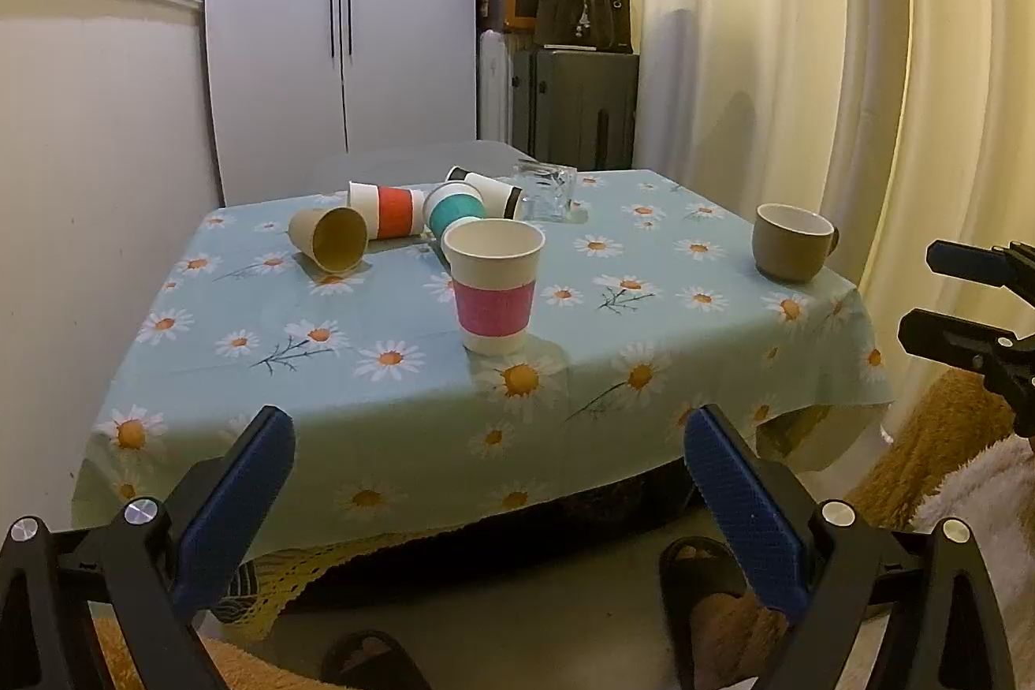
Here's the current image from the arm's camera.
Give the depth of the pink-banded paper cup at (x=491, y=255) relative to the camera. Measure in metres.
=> 0.361 m
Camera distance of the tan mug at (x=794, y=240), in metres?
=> 0.456 m
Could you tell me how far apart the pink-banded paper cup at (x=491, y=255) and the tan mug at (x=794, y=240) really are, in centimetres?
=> 34.4 cm
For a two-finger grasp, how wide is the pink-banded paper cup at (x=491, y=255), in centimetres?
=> 6.1 cm
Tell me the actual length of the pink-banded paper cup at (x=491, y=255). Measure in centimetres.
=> 10.7 cm
